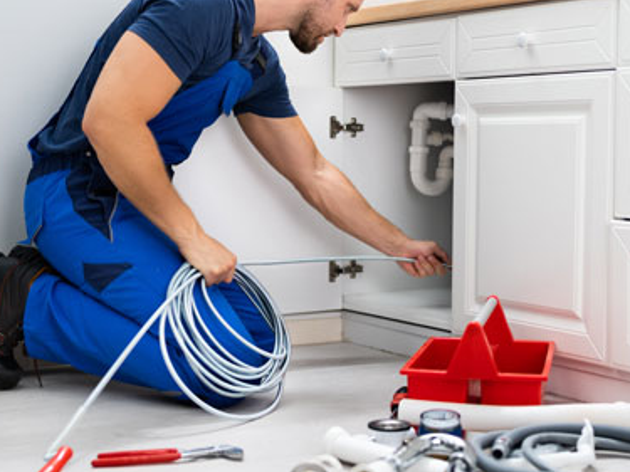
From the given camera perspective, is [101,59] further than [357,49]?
No

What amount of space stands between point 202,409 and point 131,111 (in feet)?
2.20

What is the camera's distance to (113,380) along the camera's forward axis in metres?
2.54

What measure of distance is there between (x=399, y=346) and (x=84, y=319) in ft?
3.07

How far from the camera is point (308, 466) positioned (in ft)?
5.33

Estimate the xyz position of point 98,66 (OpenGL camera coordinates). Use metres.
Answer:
(-0.50, 0.40, -2.44)

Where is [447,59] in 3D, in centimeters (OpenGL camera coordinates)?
(34, 45, -263)

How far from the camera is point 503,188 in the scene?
2455 mm

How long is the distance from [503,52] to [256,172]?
0.83m

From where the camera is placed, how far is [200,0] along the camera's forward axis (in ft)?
7.11

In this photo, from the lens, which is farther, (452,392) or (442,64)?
(442,64)

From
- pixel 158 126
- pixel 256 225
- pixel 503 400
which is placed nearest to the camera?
pixel 503 400

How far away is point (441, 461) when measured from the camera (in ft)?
5.64

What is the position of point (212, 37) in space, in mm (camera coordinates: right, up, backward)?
(-218, 425, -2225)

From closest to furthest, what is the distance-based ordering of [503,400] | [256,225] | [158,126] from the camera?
[503,400] → [158,126] → [256,225]

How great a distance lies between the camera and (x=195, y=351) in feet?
7.22

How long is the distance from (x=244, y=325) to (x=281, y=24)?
2.40ft

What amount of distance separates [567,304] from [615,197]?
11.0 inches

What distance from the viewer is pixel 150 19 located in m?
2.16

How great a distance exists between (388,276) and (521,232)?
820 mm

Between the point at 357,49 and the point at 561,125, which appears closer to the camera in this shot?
the point at 561,125

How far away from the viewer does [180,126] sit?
251 centimetres

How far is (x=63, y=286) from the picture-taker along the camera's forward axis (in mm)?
2449
